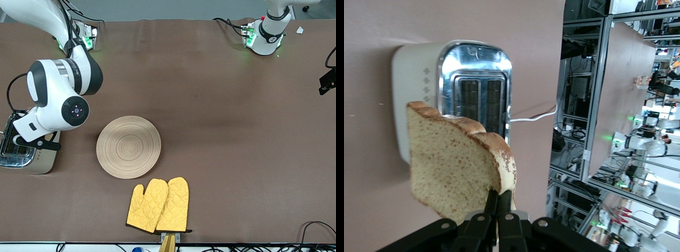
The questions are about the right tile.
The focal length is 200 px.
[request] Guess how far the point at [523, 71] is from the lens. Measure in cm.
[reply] About 68.8 cm
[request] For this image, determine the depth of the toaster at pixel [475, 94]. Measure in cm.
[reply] About 31.9 cm
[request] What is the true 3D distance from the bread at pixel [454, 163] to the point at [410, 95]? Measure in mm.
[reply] About 208 mm
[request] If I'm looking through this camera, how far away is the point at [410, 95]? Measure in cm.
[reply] About 32.4 cm
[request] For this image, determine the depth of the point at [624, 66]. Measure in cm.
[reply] About 171.8 cm
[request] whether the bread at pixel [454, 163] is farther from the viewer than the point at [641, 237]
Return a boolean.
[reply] False
